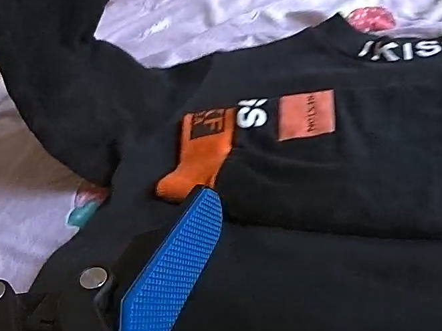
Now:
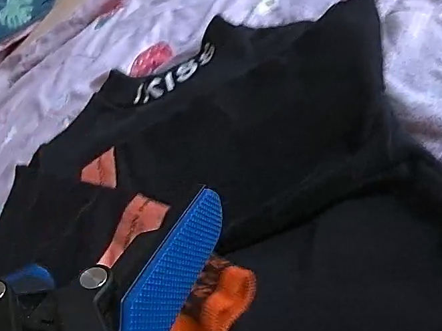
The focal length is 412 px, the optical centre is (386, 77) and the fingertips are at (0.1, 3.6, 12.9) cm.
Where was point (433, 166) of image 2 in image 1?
out of view
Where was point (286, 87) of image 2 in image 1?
out of view
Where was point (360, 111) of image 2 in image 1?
out of view
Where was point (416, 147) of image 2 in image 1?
out of view
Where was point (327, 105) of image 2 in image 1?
out of view
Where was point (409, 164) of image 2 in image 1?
out of view
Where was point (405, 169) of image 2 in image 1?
out of view
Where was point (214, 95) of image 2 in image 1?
out of view
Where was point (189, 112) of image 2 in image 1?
[437, 91]
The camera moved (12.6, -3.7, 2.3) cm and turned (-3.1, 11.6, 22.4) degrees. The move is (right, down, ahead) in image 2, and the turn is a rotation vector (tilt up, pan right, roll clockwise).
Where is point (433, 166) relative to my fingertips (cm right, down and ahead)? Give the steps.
Same point in image 1: out of view, so can't triangulate
Depth ≈ 19.2 cm
Right of the camera ≈ 2.3 cm
Down from the camera ≈ 4.3 cm
From the fingertips = (right, down, depth) - fingertips = (2.3, 4.3, 19.2) - (0.1, 3.6, 12.9) = (2.2, 0.7, 6.3) cm
Would the fingertips close on that exact spot? no
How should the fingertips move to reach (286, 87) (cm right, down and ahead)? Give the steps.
Same point in image 1: out of view, so can't triangulate
Depth ≈ 27.9 cm
Right of the camera = (x - centre x) * depth / focal length = (286 - 386) * 27.9 / 412 = -6.8 cm
Down from the camera = (y - centre y) * depth / focal length = (87 - 77) * 27.9 / 412 = 0.7 cm
From the fingertips = (right, down, depth) - fingertips = (-6.8, 0.7, 27.9) - (0.1, 3.6, 12.9) = (-6.9, -2.9, 15.0) cm
Would the fingertips close on that exact spot? no
